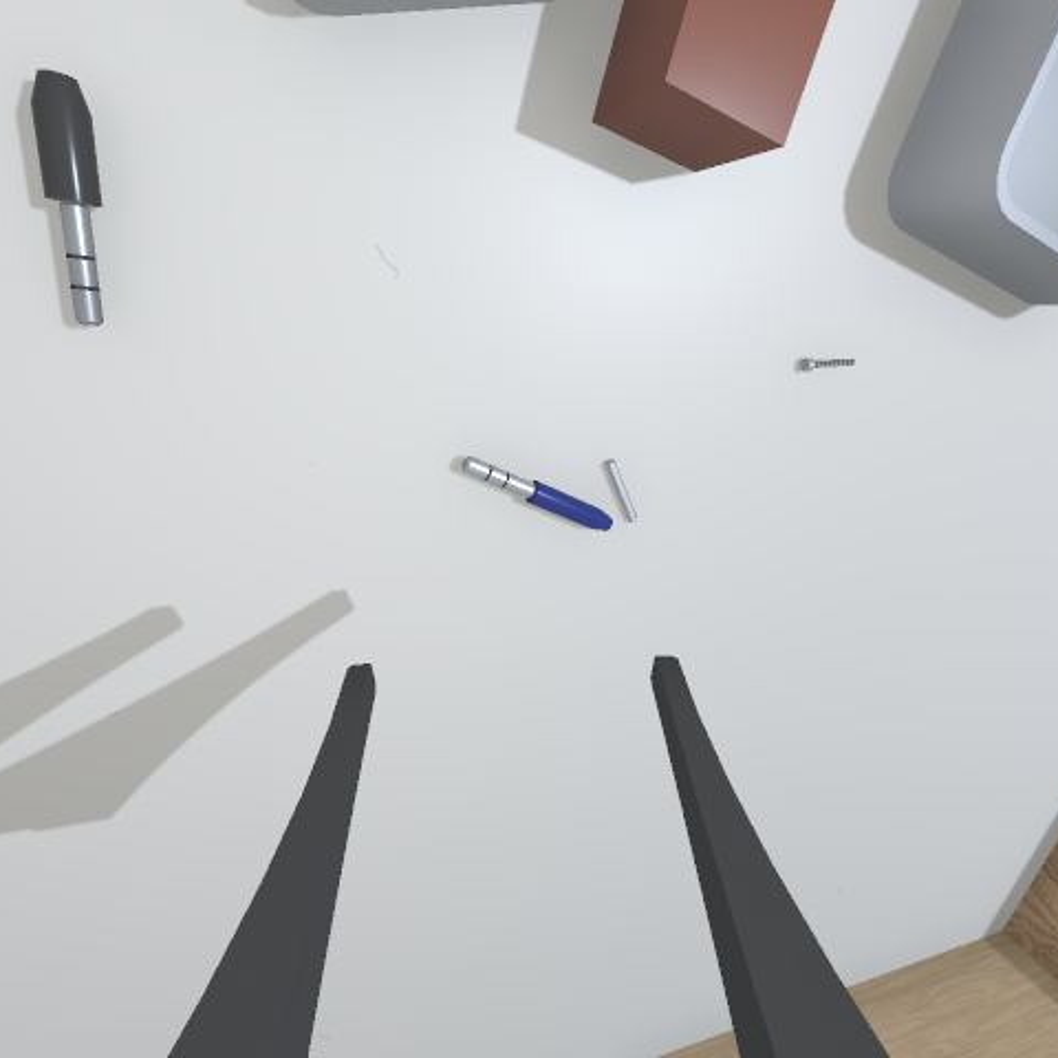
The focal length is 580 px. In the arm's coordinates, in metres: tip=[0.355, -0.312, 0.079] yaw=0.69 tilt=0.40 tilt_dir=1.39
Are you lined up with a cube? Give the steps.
Cube: pixel (708, 76)
Going straight down, the gripper lands at: (434, 530)
Gap right in the picture ~ 0.075 m
Gap up in the picture ~ 0.138 m
Picture right, in the arm's axes = (cos(yaw), sin(yaw)) = (cos(0.69), sin(0.69)) = (0.771, 0.637)
Picture up, in the arm's axes = (-sin(yaw), cos(yaw)) = (-0.637, 0.771)
Move = gap right * picture right + gap up * picture up = 0.075 * (0.771, 0.637) + 0.138 * (-0.637, 0.771) = (-0.030, 0.154) m
New position = tip + move = (0.355, -0.312) + (-0.030, 0.154) = (0.325, -0.158) m
Length of the move = sqrt((-0.030)**2 + 0.154**2) = 0.157 m
Lined up (within 0.02 m)? 0.157 >= 0.02, so no
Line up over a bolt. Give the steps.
Bolt: pixel (812, 364)
Going straight down, the gripper lands at: (434, 530)
Gap right in the picture ~ 0.167 m
Gap up in the picture ~ 0.054 m
Picture right, in the arm's axes = (cos(yaw), sin(yaw)) = (cos(0.69), sin(0.69)) = (0.771, 0.637)
Picture up, in the arm's axes = (-sin(yaw), cos(yaw)) = (-0.637, 0.771)
Move = gap right * picture right + gap up * picture up = 0.167 * (0.771, 0.637) + 0.054 * (-0.637, 0.771) = (0.094, 0.148) m
New position = tip + move = (0.355, -0.312) + (0.094, 0.148) = (0.449, -0.164) m
Length of the move = sqrt(0.094**2 + 0.148**2) = 0.175 m
Lined up already (within 0.02 m)? 0.175 >= 0.02, so no
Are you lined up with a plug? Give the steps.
Plug: pixel (541, 494)
Going straight down, the gripper lands at: (434, 530)
Gap right in the picture ~ 0.041 m
Gap up in the picture ~ 0.012 m
Picture right, in the arm's axes = (cos(yaw), sin(yaw)) = (cos(0.69), sin(0.69)) = (0.771, 0.637)
Picture up, in the arm's axes = (-sin(yaw), cos(yaw)) = (-0.637, 0.771)
Move = gap right * picture right + gap up * picture up = 0.041 * (0.771, 0.637) + 0.012 * (-0.637, 0.771) = (0.024, 0.035) m
New position = tip + move = (0.355, -0.312) + (0.024, 0.035) = (0.379, -0.277) m
Length of the move = sqrt(0.024**2 + 0.035**2) = 0.042 m
Lined up (within 0.02 m)? 0.042 >= 0.02, so no
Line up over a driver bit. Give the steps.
Driver bit: pixel (620, 490)
Going straight down, the gripper lands at: (434, 530)
Gap right in the picture ~ 0.079 m
Gap up in the picture ~ 0.008 m
Picture right, in the arm's axes = (cos(yaw), sin(yaw)) = (cos(0.69), sin(0.69)) = (0.771, 0.637)
Picture up, in the arm's axes = (-sin(yaw), cos(yaw)) = (-0.637, 0.771)
Move = gap right * picture right + gap up * picture up = 0.079 * (0.771, 0.637) + 0.008 * (-0.637, 0.771) = (0.056, 0.056) m
New position = tip + move = (0.355, -0.312) + (0.056, 0.056) = (0.411, -0.256) m
Length of the move = sqrt(0.056**2 + 0.056**2) = 0.079 m
Lined up already (within 0.02 m)? 0.079 >= 0.02, so no
